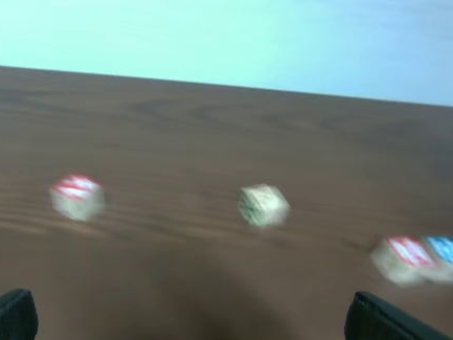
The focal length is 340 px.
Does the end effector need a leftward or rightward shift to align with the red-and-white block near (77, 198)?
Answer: Left
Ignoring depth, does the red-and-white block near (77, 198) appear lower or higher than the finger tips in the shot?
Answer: Higher
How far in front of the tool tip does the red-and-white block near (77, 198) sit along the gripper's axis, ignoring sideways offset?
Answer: 217 millimetres
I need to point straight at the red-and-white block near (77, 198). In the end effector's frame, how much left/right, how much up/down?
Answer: Left by 106 millimetres / down by 79 millimetres
